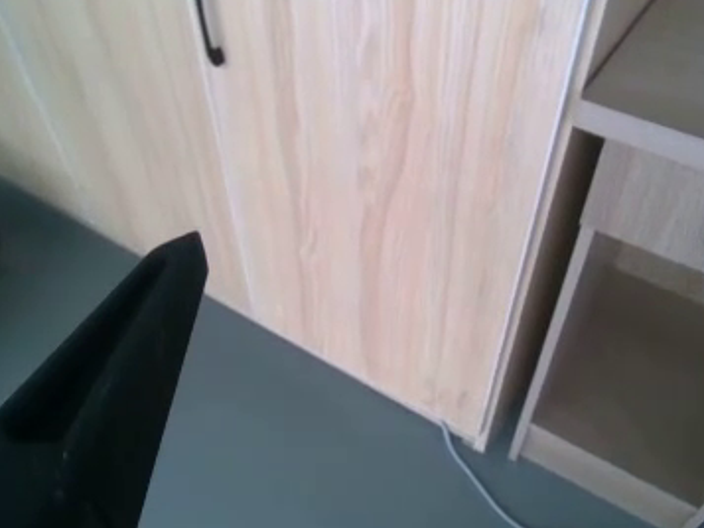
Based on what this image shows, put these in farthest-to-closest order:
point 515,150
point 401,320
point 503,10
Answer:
point 401,320, point 515,150, point 503,10

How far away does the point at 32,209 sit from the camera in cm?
129.5

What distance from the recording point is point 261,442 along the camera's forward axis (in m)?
0.99

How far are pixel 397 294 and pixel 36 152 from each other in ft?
2.30

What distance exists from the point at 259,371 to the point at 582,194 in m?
0.62

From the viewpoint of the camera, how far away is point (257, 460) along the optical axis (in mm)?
978

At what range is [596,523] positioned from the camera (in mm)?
901

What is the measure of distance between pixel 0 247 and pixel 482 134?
3.306ft

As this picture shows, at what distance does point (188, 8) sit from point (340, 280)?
1.198 ft

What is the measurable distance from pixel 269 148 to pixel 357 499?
515 millimetres

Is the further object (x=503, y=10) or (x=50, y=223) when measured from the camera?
(x=50, y=223)

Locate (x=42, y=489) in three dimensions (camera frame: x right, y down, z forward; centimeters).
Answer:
(-3.6, 2.6, 7.7)

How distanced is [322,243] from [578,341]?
436 millimetres

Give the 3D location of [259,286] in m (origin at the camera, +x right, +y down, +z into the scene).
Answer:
(-0.139, 0.036, 0.981)

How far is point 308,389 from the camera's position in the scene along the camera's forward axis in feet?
3.44

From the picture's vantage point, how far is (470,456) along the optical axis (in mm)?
969

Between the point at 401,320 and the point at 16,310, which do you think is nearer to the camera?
the point at 401,320

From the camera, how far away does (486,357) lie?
78.8 cm

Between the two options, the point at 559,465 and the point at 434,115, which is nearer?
the point at 434,115

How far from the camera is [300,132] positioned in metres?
0.71

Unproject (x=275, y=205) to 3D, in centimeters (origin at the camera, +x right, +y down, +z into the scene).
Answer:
(-9.7, -7.2, 83.0)

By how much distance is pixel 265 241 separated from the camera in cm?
89.7

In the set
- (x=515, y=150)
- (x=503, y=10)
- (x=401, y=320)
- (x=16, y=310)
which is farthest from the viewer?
(x=16, y=310)
